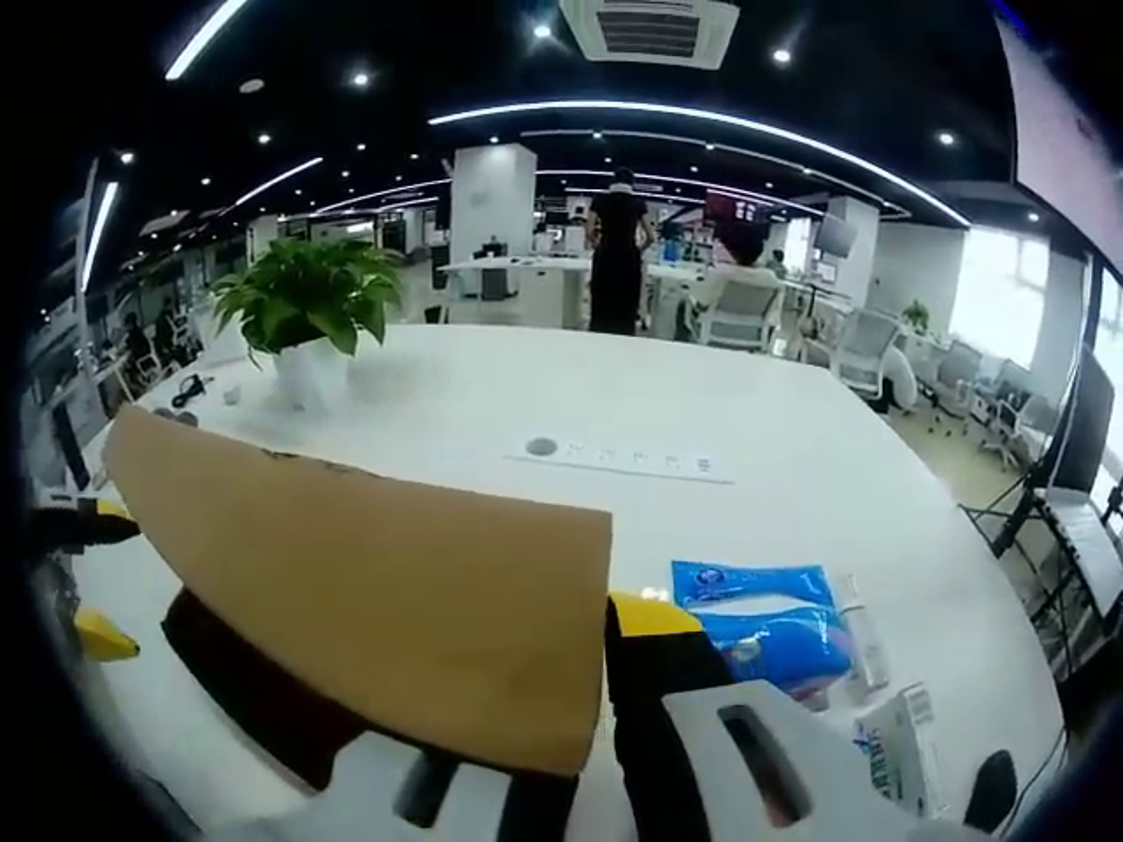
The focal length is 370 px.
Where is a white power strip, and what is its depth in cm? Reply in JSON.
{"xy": [548, 451], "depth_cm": 46.8}
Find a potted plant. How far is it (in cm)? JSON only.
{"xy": [306, 302], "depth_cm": 42.1}
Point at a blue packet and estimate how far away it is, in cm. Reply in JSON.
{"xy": [704, 583], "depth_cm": 23.0}
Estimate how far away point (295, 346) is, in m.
0.45
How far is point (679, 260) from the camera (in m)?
4.75
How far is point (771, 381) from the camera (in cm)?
76.5
